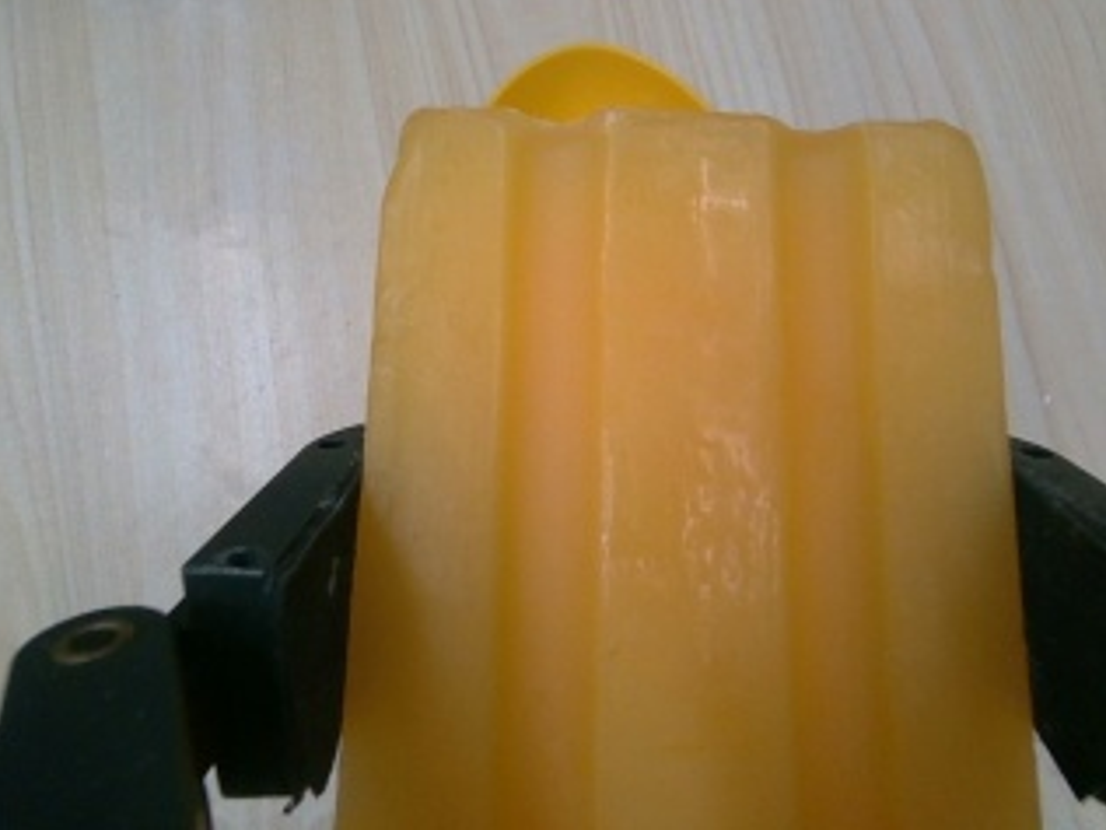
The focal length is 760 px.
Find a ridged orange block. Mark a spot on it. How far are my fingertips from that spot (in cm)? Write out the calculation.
Where the fingertips would meet: at (654, 453), depth ~ 11.2 cm
Ridged orange block: at (691, 625), depth ~ 7.3 cm
Ahead = object depth - fingertip depth = 7.3 - 11.2 = -3.9 cm
Right of the fingertips ~ 0.1 cm
Down from the fingertips ~ 1.4 cm
Total distance = sqrt(ahead**2 + right**2 + down**2) = sqrt((-3.9)**2 + 0.1**2 + 1.4**2) = 4.1 cm
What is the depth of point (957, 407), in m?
0.08
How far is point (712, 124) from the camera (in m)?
0.08
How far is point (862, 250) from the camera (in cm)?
8.1
